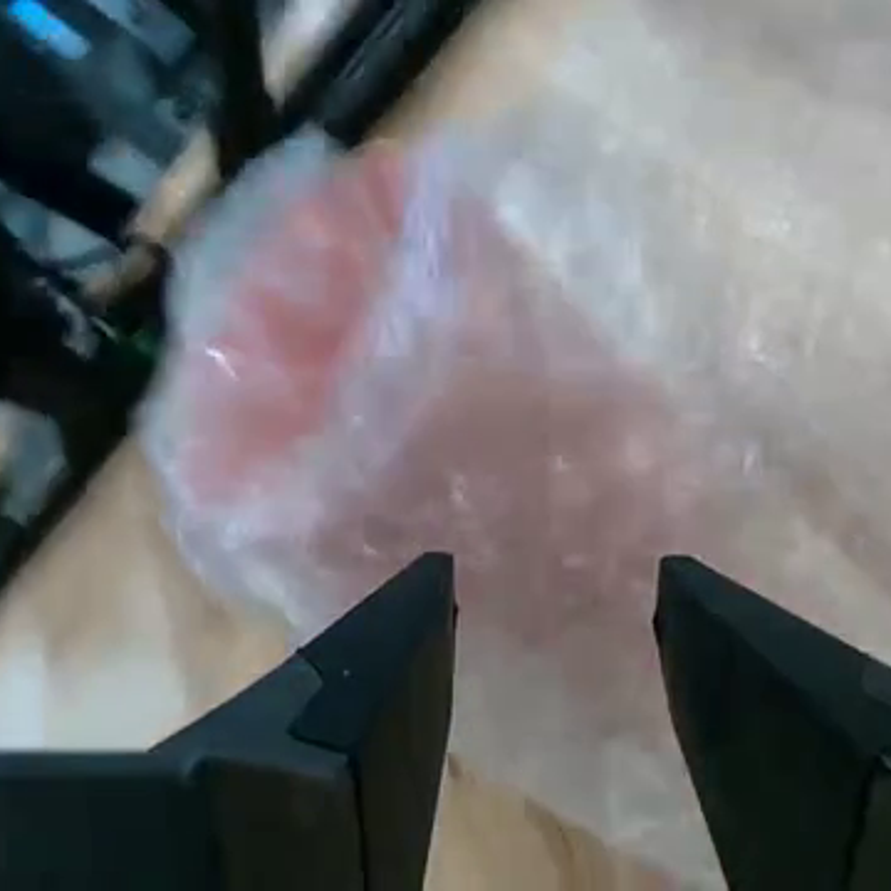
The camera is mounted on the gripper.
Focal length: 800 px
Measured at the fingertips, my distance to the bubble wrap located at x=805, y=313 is 17.1 cm.
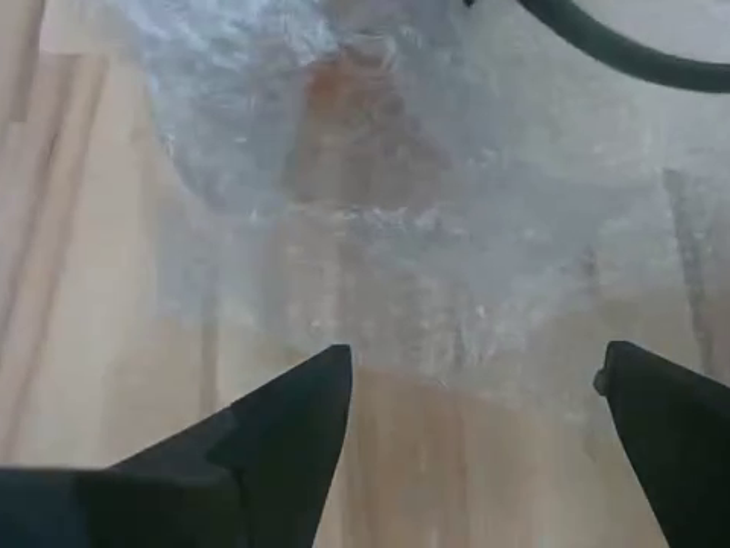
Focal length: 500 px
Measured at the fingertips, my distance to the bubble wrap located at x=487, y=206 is 14.4 cm.
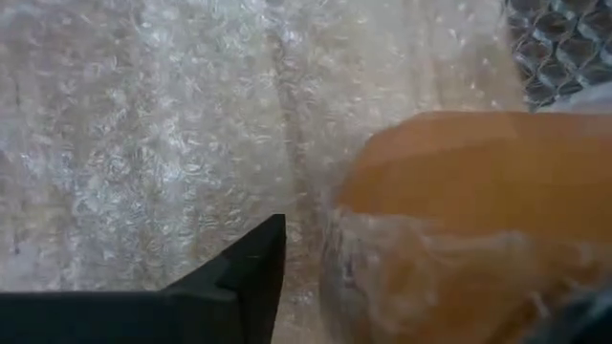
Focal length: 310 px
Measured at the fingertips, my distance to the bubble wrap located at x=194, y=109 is 7.3 cm.
